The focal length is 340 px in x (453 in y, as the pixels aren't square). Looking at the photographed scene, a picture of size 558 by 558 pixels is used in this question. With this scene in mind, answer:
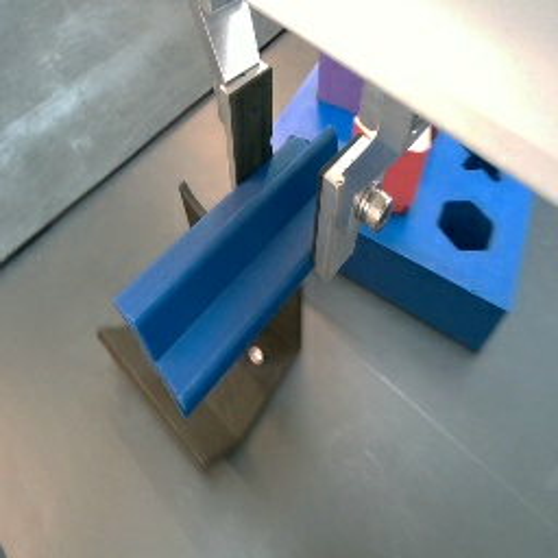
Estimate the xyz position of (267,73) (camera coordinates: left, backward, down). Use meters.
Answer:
(0.002, -0.132, -0.060)

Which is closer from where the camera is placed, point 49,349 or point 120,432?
point 120,432

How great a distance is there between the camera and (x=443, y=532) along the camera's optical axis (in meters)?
0.221

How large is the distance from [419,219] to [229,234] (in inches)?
7.97

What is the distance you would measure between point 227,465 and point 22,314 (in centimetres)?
22.5

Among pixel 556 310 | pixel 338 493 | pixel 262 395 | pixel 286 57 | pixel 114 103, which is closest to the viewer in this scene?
pixel 338 493

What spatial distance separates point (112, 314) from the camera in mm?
309

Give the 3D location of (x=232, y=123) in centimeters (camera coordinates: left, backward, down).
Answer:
(1.6, -13.1, -4.5)

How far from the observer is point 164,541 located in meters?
0.227

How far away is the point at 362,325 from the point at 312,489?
10.9 centimetres

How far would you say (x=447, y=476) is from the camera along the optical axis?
0.236 metres

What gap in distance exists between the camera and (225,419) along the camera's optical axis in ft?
0.835

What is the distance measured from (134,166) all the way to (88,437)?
235 millimetres

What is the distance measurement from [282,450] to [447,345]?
5.91 inches

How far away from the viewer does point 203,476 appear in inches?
9.62

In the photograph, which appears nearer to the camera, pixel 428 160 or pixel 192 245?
pixel 192 245

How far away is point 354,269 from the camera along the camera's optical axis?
0.300 metres

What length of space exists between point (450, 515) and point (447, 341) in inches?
3.98

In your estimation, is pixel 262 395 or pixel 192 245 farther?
pixel 262 395

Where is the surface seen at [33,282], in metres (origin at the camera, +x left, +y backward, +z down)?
(0.234, -0.330, 0.003)

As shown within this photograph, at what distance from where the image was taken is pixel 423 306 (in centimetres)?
27.7

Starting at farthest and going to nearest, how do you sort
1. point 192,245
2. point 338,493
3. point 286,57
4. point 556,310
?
point 286,57 → point 556,310 → point 338,493 → point 192,245

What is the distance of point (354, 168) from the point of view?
104 mm
